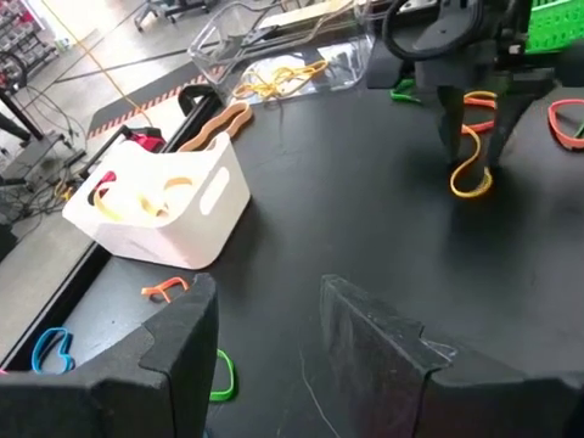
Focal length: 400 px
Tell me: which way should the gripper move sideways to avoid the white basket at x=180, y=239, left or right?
Right.
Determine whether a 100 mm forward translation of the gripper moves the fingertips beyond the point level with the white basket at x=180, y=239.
No.
